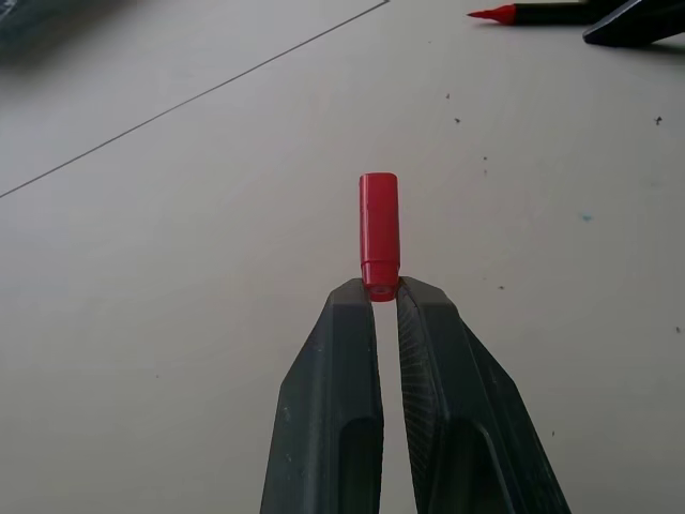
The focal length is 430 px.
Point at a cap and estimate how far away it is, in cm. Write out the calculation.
Location: (379, 236)
Endpoints: (379, 172), (379, 301)
Span in the image = 301 - 172 = 129 px
True span: about 3.2 cm
Distance from the camera = focal length * true span / span in the image = 430 * 3.2 / 129 = 10.7 cm
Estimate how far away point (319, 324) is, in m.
0.078
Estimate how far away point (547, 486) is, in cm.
5.4
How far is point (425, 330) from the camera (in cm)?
7.1
